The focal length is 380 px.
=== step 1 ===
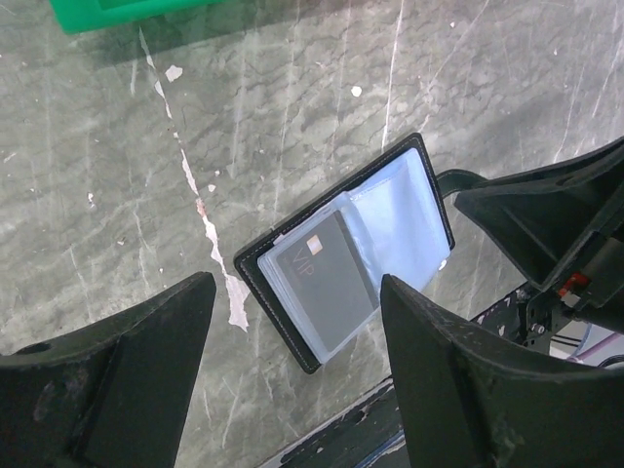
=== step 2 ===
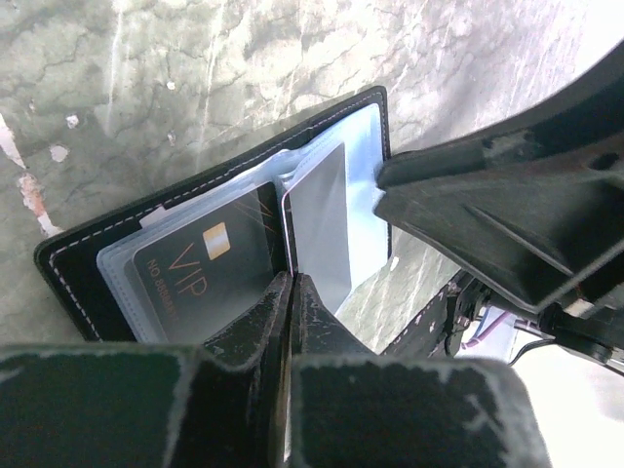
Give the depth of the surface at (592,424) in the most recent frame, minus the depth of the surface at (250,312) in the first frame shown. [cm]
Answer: 61.9cm
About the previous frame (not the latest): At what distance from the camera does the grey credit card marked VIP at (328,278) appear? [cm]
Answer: 25.0cm
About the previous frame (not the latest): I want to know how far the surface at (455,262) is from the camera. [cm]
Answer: 32.8cm
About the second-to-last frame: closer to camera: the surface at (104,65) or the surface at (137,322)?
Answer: the surface at (137,322)
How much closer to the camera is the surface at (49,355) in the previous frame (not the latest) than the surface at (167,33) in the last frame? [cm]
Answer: 3.5cm
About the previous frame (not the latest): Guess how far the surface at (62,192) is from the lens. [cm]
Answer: 17.6cm
